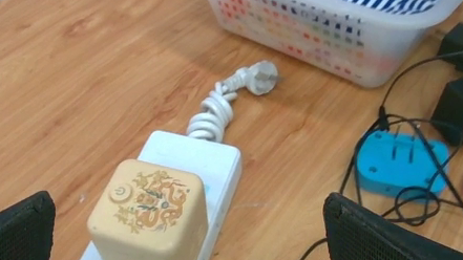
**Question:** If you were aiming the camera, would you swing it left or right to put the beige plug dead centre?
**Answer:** left

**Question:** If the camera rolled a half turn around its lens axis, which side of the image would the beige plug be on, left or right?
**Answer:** right

